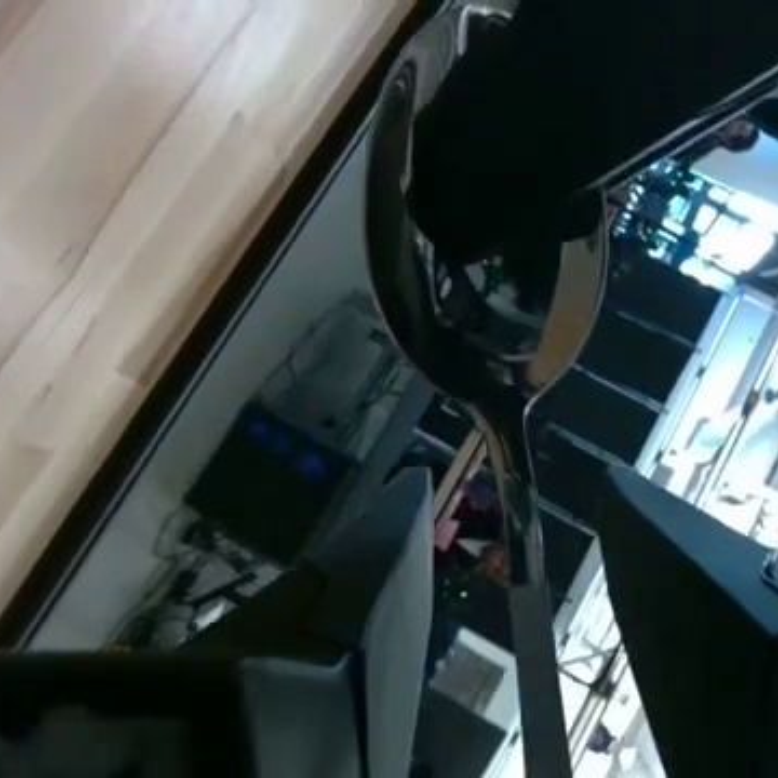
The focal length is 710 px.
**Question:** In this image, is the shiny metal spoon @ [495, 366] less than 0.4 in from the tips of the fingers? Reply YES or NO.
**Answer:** NO

